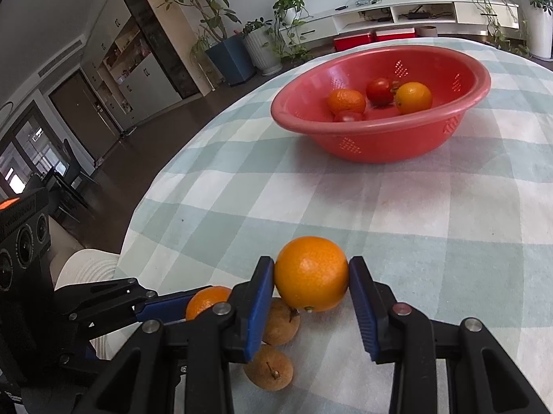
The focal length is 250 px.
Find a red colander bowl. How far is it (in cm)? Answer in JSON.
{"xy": [457, 81], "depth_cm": 18.3}
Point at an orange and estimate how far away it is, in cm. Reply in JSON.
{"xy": [310, 269], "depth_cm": 10.8}
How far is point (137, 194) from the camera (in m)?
1.703
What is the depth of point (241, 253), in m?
0.184
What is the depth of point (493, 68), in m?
0.242
